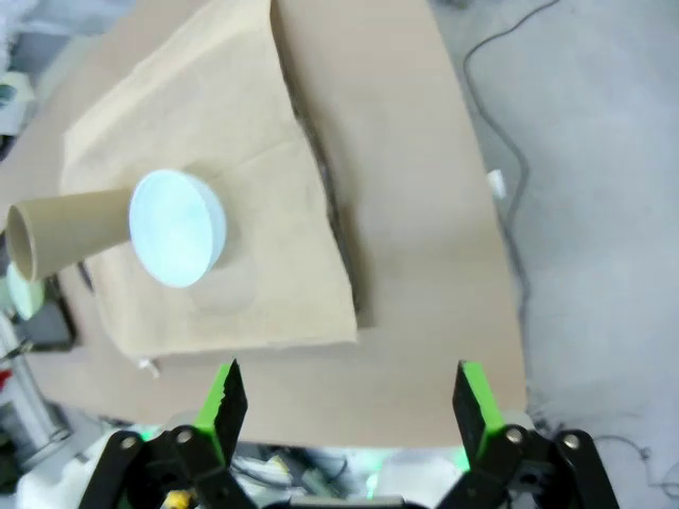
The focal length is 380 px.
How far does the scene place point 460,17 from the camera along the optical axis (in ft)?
3.179

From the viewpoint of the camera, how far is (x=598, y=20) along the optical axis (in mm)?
808

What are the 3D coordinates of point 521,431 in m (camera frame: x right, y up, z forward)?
(0.050, -0.047, 0.092)

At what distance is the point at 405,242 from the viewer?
1.060ft

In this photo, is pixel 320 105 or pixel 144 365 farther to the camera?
pixel 144 365

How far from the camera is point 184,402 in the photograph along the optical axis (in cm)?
51.1

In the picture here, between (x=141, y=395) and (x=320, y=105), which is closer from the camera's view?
(x=320, y=105)

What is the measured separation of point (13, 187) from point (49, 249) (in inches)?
19.86

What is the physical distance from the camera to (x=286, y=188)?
34.1 cm

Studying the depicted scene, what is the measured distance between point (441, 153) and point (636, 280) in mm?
1115

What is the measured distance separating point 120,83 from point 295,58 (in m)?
0.252

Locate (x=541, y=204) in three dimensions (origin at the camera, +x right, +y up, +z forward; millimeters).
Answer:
(607, 175, 1048)

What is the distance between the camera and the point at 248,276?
38.2 centimetres

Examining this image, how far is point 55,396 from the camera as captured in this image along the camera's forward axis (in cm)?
77.2

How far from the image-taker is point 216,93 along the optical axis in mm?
332

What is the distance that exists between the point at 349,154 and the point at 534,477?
28.3 centimetres

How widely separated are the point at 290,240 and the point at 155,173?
145 mm

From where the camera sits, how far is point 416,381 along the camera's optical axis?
35.6 cm

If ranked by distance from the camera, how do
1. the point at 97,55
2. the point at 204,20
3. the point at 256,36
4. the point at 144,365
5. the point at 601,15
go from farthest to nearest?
1. the point at 601,15
2. the point at 144,365
3. the point at 97,55
4. the point at 204,20
5. the point at 256,36

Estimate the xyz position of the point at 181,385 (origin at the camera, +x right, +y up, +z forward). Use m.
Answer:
(-0.227, -0.176, 0.499)

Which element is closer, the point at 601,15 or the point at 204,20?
the point at 204,20

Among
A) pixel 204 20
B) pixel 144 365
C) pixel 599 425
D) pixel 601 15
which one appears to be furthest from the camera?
pixel 599 425

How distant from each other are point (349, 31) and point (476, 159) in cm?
15.2
